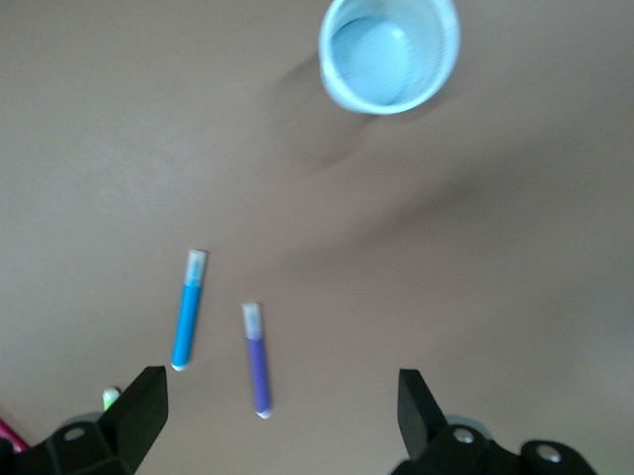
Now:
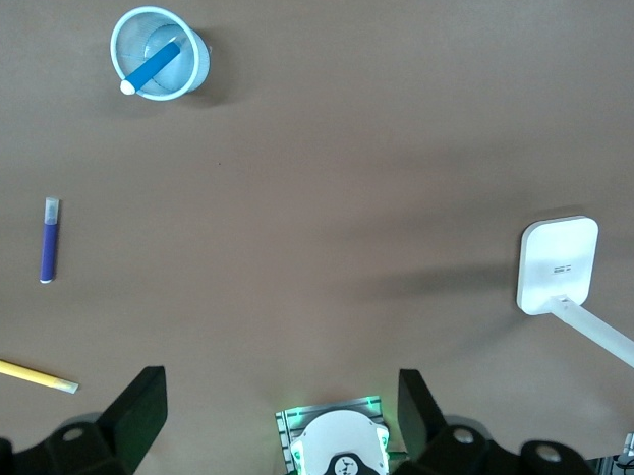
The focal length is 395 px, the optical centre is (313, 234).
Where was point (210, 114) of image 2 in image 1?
[427, 122]
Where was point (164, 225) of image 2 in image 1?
[396, 294]
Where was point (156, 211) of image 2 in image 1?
[382, 278]
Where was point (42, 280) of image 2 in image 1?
[260, 413]
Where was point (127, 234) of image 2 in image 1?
[351, 322]
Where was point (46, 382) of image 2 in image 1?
out of view
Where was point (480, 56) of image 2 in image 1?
out of view
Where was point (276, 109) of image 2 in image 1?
[517, 81]
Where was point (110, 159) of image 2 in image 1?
[309, 229]
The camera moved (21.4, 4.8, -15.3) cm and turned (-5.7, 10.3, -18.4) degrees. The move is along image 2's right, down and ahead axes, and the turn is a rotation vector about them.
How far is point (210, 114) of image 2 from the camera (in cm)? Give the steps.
Match in image 1: (427, 122)
Lens distortion: small
With the camera's turn undone = (427, 122) rotated by (5.7, -10.3, 18.4) degrees = (391, 115)
Parallax in x = 391 - 210 = 181 px
Pixels from centre = 391 - 313 = 78 px
Depth = (focal length * move right - pixels from centre * move ahead) / parallax = (395 * 21.4 - 78 * (-15.3)) / 181 = (8453 - (-1193.4)) / 181 = 9646.4 / 181 = 53.3 cm
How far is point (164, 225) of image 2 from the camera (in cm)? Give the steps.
Match in image 1: (396, 294)
Lens distortion: small
With the camera's turn undone = (396, 294) rotated by (5.7, -10.3, 18.4) degrees = (308, 265)
Parallax in x = 308 - 164 = 144 px
Pixels from centre = 308 - 313 = -5 px
Depth = (focal length * move right - pixels from centre * move ahead) / parallax = (395 * 21.4 - (-5) * (-15.3)) / 144 = (8453 - 76.5) / 144 = 8376.5 / 144 = 58.2 cm
